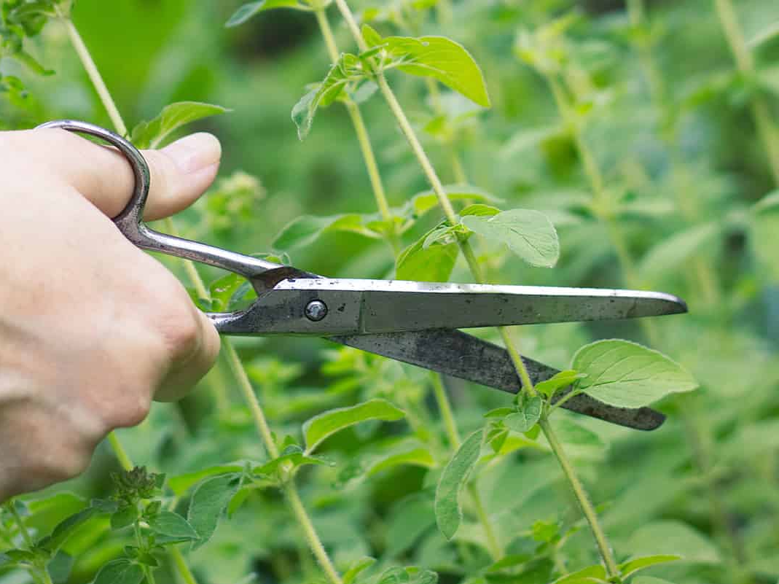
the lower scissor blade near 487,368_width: 11 mm
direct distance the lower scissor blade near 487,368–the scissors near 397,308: 32 mm
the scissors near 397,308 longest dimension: 185 mm
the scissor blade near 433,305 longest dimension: 126 mm
